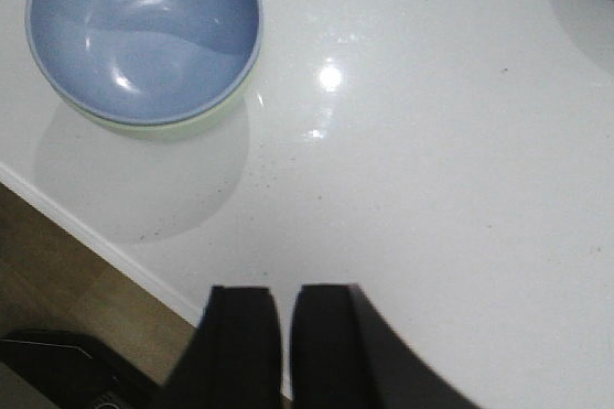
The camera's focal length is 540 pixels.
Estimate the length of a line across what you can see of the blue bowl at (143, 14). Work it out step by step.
Real size ≈ 12.8 cm
Edge pixels: (27, 26), (260, 26)
Apparent size = 260 - 27 = 233 px
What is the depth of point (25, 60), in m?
0.384
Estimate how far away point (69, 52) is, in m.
0.325
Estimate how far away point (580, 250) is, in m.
0.326
